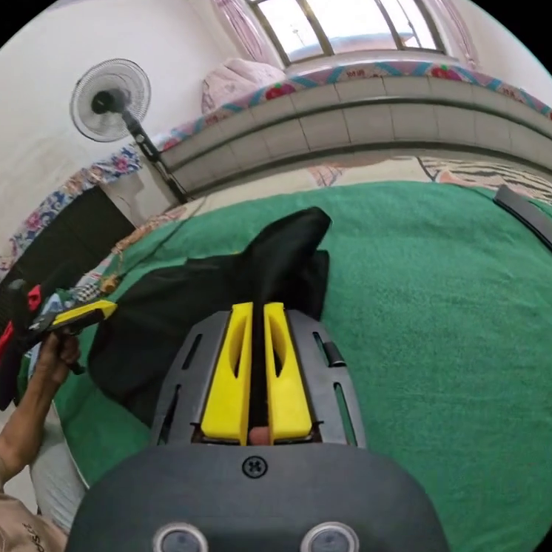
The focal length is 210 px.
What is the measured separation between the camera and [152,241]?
2.279 feet

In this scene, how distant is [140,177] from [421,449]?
6.215ft

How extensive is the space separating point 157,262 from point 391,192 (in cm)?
64.1

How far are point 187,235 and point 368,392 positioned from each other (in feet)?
1.870

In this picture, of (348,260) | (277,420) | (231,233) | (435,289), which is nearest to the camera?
(277,420)

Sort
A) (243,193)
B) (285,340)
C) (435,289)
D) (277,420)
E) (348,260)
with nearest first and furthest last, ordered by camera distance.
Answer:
(277,420), (285,340), (435,289), (348,260), (243,193)

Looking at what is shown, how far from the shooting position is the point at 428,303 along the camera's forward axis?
21.0 cm

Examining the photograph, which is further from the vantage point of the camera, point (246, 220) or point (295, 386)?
point (246, 220)

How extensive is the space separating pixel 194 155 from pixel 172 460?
1.596 metres

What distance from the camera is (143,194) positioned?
1.351 meters

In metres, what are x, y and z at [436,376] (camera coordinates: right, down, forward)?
(0.161, 0.090, 0.154)

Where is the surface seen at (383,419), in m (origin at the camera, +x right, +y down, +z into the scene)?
(0.103, 0.126, 0.148)

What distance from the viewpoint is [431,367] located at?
16.3 cm

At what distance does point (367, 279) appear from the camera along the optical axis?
0.876 ft

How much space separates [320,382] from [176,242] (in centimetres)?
61.0

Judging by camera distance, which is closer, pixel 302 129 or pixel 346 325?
pixel 346 325

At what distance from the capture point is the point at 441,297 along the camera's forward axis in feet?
0.686

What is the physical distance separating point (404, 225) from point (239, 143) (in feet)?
3.856

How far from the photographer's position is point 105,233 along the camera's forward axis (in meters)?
1.015

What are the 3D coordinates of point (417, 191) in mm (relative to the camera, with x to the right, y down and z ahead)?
(288, -182, 361)

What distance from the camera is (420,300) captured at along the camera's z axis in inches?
8.55

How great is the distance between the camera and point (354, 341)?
21.5cm
